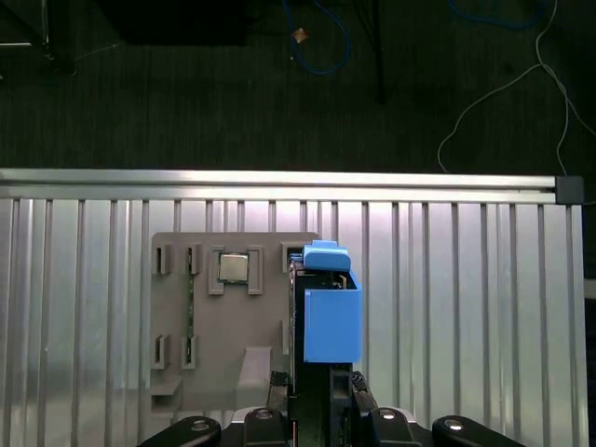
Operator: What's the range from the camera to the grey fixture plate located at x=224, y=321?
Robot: 44.8 cm
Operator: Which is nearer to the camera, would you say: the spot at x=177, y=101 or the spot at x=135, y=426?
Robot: the spot at x=135, y=426
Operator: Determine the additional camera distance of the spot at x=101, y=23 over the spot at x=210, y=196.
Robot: 82.0 cm
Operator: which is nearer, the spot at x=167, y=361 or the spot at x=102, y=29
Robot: the spot at x=167, y=361
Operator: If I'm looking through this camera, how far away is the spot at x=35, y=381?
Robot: 44.0 cm
